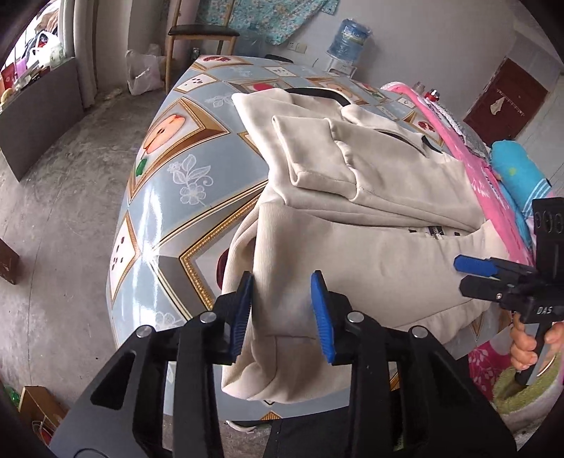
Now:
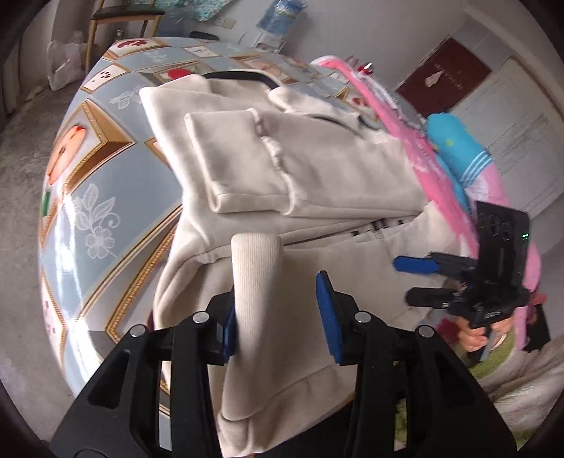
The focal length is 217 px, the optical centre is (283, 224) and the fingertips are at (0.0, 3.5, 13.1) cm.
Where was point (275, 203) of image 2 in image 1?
[343, 187]
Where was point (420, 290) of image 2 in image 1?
[475, 279]
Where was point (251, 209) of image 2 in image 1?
[322, 188]
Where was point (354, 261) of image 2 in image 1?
[409, 249]
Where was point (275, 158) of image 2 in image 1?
[345, 157]
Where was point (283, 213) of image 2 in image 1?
[349, 199]
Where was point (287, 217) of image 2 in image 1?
[352, 202]
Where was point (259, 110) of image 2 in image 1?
[333, 120]
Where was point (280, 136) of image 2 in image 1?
[351, 143]
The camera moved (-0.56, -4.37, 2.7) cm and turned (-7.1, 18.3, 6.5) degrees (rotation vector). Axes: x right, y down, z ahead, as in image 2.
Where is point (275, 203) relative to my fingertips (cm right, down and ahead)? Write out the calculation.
Match in image 1: (343, 187)
Lens distortion: small
Corrected for the turn = (343, 187) rotated by (7.1, -18.3, -6.5) degrees = (267, 157)
Shift in y = 157 − 203 = -46 px
Pixels from centre = 157 − 224 = -67 px
Depth = (focal length × move down − pixels from centre × move ahead) / shift = (217 × (-4.37) − (-67) × 2.7) / (-46) = (-948.29 − (-180.9)) / (-46) = -767.39 / (-46) = 16.7 cm
Right of the camera = (x − centre x) × depth / focal length = (275 − 283) × 16.7 / 217 = -0.6 cm
Down from the camera = (y − centre y) × depth / focal length = (203 − 224) × 16.7 / 217 = -1.6 cm
From the fingertips = (right, down, depth) − fingertips = (-0.6, -1.6, 16.7) − (0.0, 3.5, 13.1) = (-0.6, -5.1, 3.6) cm
Between the fingers? no
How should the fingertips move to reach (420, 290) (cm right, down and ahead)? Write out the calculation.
Match in image 1: (475, 279)
Lens distortion: large, but it mostly cancels out here
Corrected for the turn = (475, 279) rotated by (7.1, -18.3, -6.5) degrees = (377, 229)
Shift in y = 229 − 290 = -61 px
Pixels from centre = 229 − 224 = 5 px
Depth = (focal length × move down − pixels from centre × move ahead) / shift = (217 × (-4.37) − 5 × 2.7) / (-61) = (-948.29 − 13.5) / (-61) = -961.79 / (-61) = 15.8 cm
Right of the camera ≈ 12.2 cm
Down from the camera ≈ 5.9 cm
From the fingertips = (right, down, depth) − fingertips = (12.2, 5.9, 15.8) − (0.0, 3.5, 13.1) = (12.2, 2.4, 2.7) cm
Between the fingers? no
